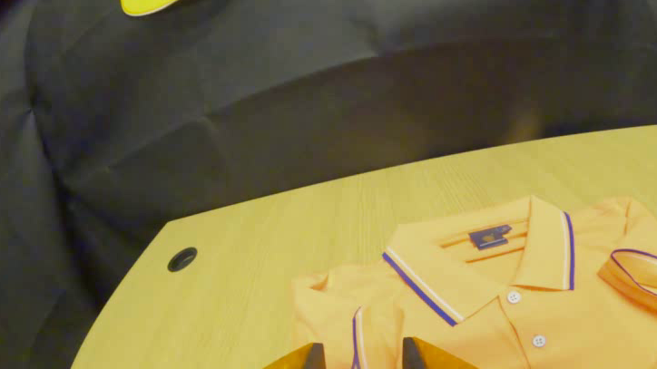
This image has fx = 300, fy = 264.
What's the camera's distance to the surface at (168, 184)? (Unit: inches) around 22.7 inches
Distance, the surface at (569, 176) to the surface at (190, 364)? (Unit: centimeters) around 47.3 centimeters
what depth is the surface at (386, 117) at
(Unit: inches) around 17.3 inches
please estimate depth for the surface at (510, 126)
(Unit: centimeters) around 40.8 centimeters
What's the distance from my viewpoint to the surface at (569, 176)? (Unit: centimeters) around 26.3 centimeters
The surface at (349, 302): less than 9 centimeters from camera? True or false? false
